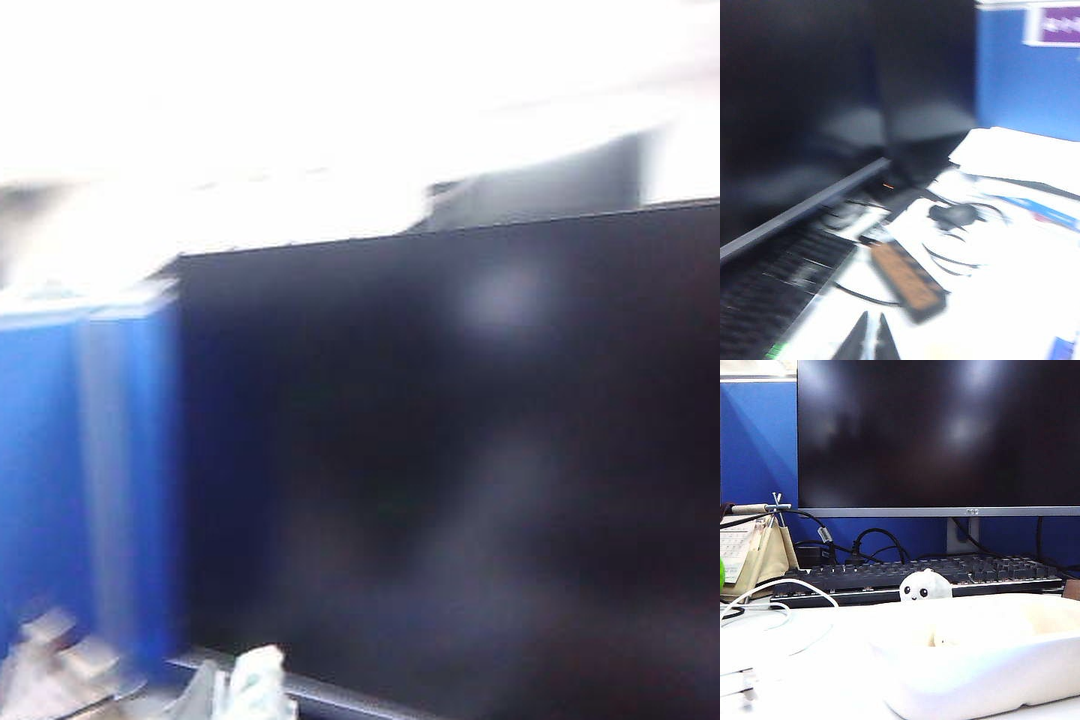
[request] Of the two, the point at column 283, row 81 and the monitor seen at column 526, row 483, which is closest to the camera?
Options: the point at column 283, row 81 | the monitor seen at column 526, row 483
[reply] the monitor seen at column 526, row 483
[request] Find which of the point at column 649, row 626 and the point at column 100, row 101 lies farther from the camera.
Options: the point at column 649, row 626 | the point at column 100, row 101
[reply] the point at column 100, row 101
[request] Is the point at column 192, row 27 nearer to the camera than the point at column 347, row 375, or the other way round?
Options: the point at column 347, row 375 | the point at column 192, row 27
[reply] the point at column 347, row 375
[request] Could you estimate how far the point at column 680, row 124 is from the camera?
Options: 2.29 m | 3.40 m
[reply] 3.40 m
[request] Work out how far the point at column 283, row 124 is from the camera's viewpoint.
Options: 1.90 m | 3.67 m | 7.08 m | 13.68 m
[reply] 3.67 m
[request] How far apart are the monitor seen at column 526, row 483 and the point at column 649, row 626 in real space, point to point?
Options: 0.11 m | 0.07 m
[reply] 0.11 m
